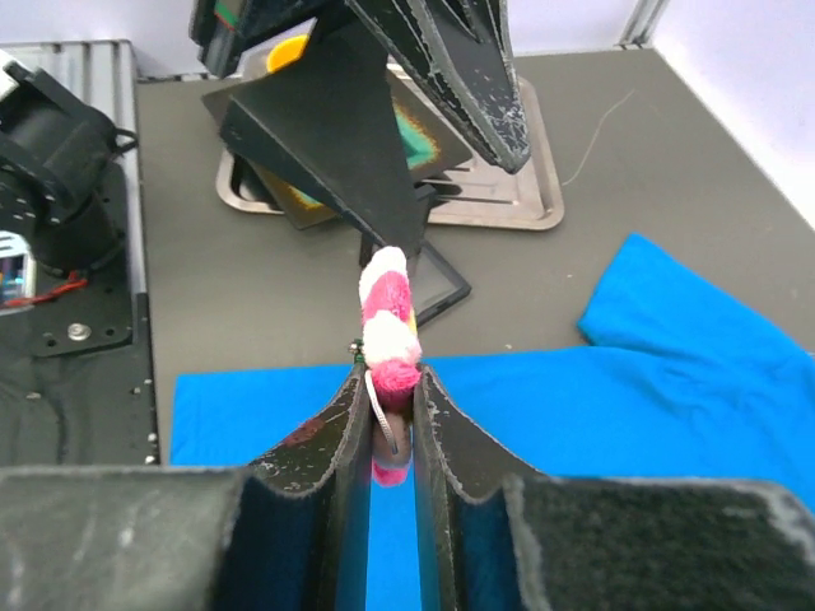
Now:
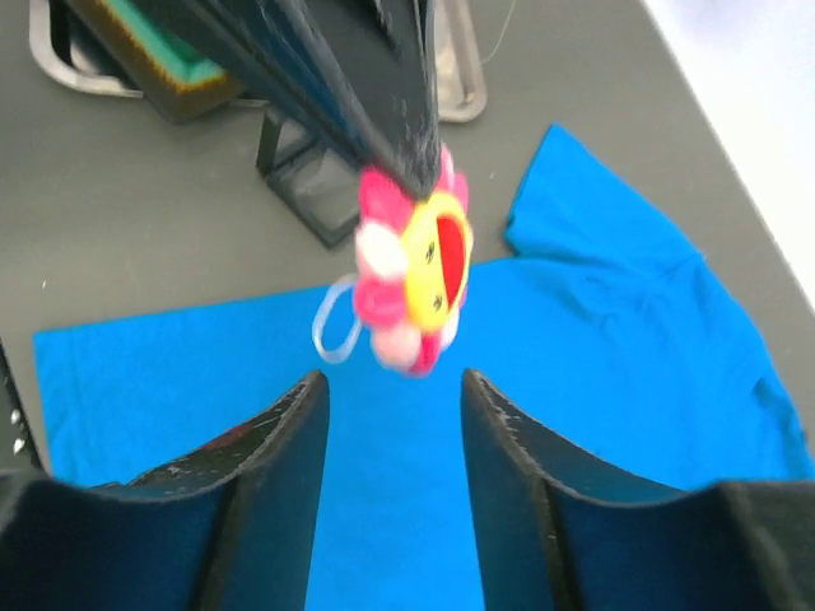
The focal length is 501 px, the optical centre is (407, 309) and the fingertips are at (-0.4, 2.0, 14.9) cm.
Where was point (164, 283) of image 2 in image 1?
[277, 347]
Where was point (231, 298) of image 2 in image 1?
[325, 362]
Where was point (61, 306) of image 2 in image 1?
[200, 359]
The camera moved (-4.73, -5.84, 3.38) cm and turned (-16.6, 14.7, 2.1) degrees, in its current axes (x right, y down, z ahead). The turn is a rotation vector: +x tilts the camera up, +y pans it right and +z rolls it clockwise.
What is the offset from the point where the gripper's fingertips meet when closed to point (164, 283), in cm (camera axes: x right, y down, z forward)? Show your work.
Same point in image 1: (277, 347)
Lens distortion: small
Corrected for the turn = (277, 347) rotated by (16.6, -14.7, -2.1) degrees = (120, 203)
Shift in y = 203 - 283 = -80 px
Pixels from centre = 203 - 309 = -106 px
Depth = (focal length × move down - pixels from centre × move ahead) / shift = (501 × (-5.84) - (-106) × 3.38) / (-80) = (-2925.84 - (-358.28)) / (-80) = -2567.56 / (-80) = 32.1 cm
Right of the camera = (x - centre x) × depth / focal length = (164 - 407) × 32.1 / 501 = -15.6 cm
Down from the camera = (y - centre y) × depth / focal length = (283 - 309) × 32.1 / 501 = -1.7 cm
Offset = (right, down, depth) - fingertips = (-15.6, -1.7, 32.1) - (-0.4, 2.0, 14.9) = (-15.2, -3.7, 17.2) cm
Between the fingers? no
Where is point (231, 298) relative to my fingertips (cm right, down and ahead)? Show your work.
Same point in image 1: (325, 362)
Lens distortion: small
Corrected for the turn = (325, 362) rotated by (16.6, -14.7, -2.1) degrees = (181, 219)
Shift in y = 219 - 298 = -79 px
Pixels from centre = 219 - 309 = -90 px
Depth = (focal length × move down - pixels from centre × move ahead) / shift = (501 × (-5.84) - (-90) × 3.38) / (-79) = (-2925.84 - (-304.2)) / (-79) = -2621.64 / (-79) = 33.2 cm
Right of the camera = (x - centre x) × depth / focal length = (231 - 407) × 33.2 / 501 = -11.7 cm
Down from the camera = (y - centre y) × depth / focal length = (298 - 309) × 33.2 / 501 = -0.7 cm
Offset = (right, down, depth) - fingertips = (-11.7, -0.7, 33.2) - (-0.4, 2.0, 14.9) = (-11.3, -2.7, 18.3) cm
Between the fingers? no
